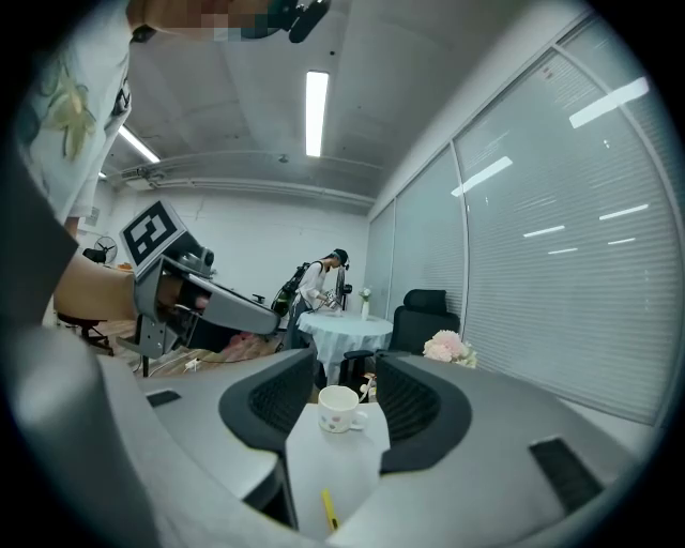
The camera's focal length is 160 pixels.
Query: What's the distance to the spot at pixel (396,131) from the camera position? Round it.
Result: 2.0 m
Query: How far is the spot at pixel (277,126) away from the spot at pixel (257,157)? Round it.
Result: 0.9 m
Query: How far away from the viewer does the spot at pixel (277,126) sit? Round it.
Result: 2.1 m
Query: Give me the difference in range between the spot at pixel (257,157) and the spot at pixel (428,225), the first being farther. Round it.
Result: 1.3 m
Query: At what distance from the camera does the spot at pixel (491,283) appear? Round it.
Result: 0.7 m
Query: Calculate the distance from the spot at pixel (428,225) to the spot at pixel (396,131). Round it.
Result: 1.8 m
